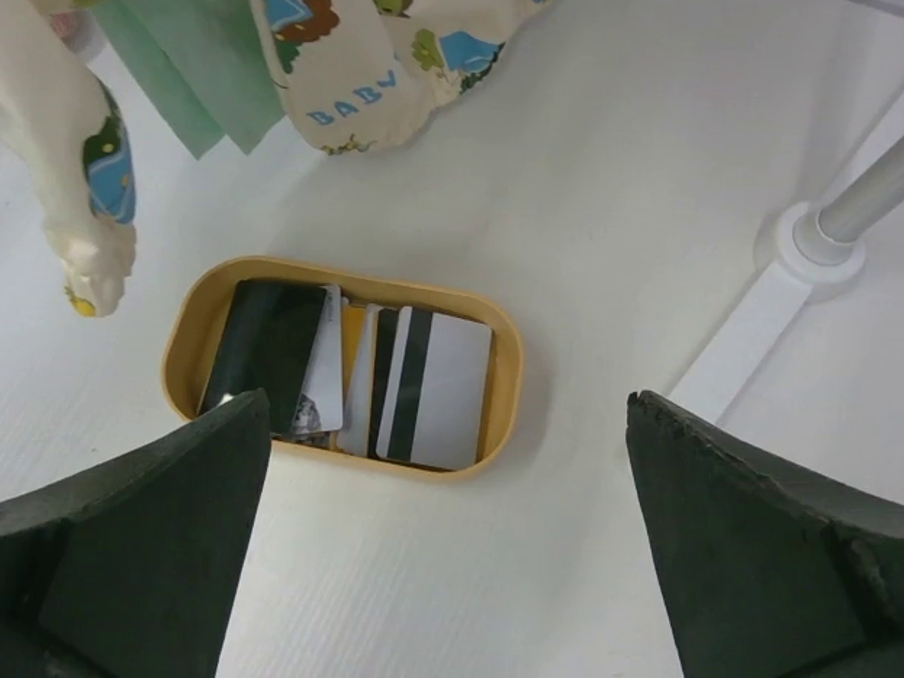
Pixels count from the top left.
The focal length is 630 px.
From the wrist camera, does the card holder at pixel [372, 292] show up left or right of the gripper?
left
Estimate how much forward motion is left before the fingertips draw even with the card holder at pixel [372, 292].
about 6.4 in
